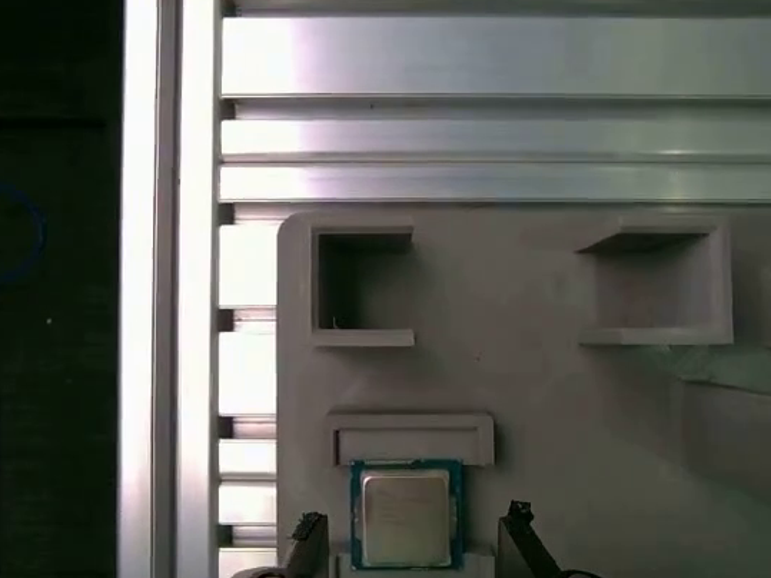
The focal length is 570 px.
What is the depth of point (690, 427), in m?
0.20
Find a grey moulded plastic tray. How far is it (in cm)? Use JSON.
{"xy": [475, 336], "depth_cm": 20.5}
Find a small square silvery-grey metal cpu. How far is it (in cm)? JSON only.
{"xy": [405, 522], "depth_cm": 18.9}
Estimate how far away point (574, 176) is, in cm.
21.3
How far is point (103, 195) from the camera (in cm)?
108.8
